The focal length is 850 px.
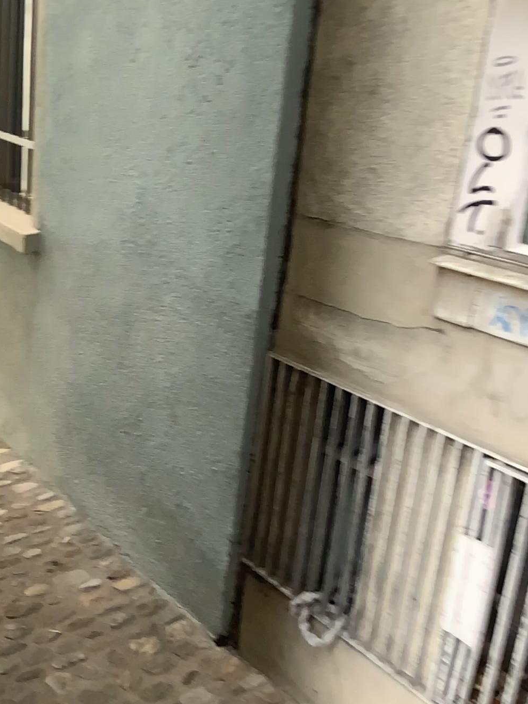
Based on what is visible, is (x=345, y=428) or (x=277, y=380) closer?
(x=345, y=428)

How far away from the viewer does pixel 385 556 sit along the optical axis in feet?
6.55

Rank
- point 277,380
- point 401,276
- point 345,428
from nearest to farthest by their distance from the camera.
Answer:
point 401,276
point 345,428
point 277,380

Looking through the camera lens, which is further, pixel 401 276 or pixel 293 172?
pixel 293 172

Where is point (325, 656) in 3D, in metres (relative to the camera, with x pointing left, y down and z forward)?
(-0.15, 0.77, 2.17)

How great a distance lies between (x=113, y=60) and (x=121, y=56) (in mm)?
70

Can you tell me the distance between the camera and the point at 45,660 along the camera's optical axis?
239 cm

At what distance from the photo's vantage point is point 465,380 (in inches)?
70.1

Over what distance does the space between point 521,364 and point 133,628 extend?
1491 millimetres

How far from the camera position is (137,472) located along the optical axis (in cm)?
285

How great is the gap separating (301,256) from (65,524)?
64.3 inches

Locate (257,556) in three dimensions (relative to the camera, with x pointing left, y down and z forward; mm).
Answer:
(18, 570, 2384)

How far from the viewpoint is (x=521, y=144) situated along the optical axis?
162 cm

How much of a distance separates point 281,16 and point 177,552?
5.20ft

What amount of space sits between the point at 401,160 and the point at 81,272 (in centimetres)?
164

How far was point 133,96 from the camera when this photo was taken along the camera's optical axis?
271 cm

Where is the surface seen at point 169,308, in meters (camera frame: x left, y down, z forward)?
(0.29, -0.13, 2.60)

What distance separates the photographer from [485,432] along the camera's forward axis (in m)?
1.75

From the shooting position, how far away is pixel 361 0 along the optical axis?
1899 mm

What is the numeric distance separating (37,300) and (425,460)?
213 cm

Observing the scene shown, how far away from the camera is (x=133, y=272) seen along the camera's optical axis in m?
2.78

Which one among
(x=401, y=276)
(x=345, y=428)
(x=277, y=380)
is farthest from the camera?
(x=277, y=380)

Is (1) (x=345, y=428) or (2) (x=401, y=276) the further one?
(1) (x=345, y=428)
